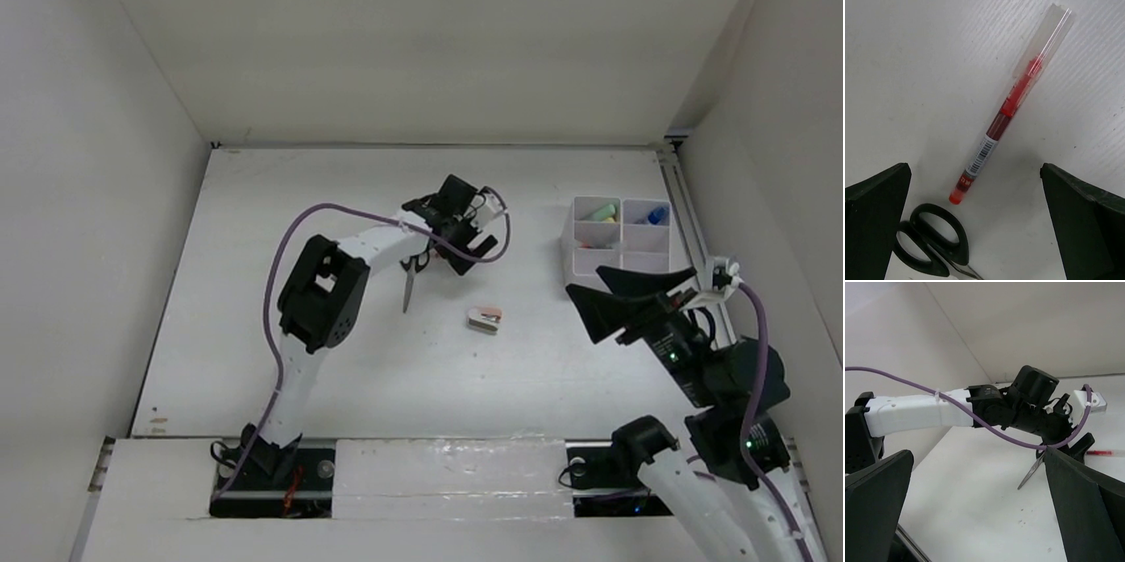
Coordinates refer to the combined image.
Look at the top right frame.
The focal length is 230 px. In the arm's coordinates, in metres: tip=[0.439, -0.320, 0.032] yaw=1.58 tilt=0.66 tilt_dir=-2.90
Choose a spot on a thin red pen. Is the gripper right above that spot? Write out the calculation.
Thin red pen: at (1014, 108)
Spot straight below the gripper: (976, 165)
Gap right in the picture ~ 0.024 m
Gap up in the picture ~ 0.039 m
Picture right, in the arm's axes = (cos(yaw), sin(yaw)) = (cos(1.58), sin(1.58)) = (-0.009, 1.000)
Picture up, in the arm's axes = (-sin(yaw), cos(yaw)) = (-1.000, -0.009)
Move = gap right * picture right + gap up * picture up = 0.024 * (-0.009, 1.000) + 0.039 * (-1.000, -0.009) = (-0.039, 0.024) m
Target = tip + move = (0.439, -0.320) + (-0.039, 0.024) = (0.400, -0.296) m
Distance to move = sqrt((-0.039)**2 + 0.024**2) = 0.046 m
Lined up (within 0.02 m)? 0.046 >= 0.02, so no
